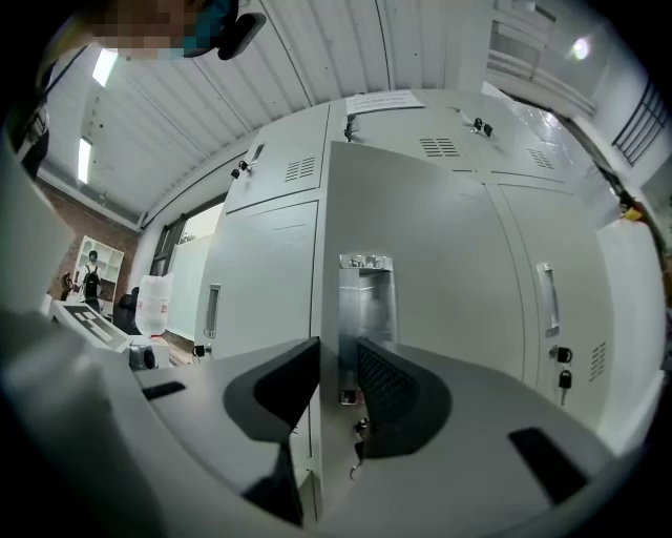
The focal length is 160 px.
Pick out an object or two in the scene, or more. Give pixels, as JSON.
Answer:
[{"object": "water jug", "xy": [156, 306]}, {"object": "open locker door", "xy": [421, 242]}]

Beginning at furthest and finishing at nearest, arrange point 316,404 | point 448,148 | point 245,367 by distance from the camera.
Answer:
point 448,148 > point 316,404 > point 245,367

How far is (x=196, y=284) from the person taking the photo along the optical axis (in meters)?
1.486

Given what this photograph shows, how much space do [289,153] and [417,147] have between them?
0.303 m

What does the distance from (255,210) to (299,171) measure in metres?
0.128

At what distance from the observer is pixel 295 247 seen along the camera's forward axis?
25.4cm

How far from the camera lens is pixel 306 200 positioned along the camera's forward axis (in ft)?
0.921

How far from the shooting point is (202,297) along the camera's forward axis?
0.945 feet

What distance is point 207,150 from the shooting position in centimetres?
146.3

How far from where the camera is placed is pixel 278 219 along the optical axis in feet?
0.936

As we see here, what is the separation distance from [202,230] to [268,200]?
2421mm

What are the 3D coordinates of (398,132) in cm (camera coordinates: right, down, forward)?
(12.9, -28.5, 27.9)

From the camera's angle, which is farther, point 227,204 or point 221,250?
point 227,204

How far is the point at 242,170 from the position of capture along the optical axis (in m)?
0.403

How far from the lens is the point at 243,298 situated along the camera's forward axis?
0.254 meters

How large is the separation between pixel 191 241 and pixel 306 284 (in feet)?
8.758

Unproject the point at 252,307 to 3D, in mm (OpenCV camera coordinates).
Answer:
(-145, 73, 243)

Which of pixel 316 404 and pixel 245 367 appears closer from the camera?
pixel 245 367
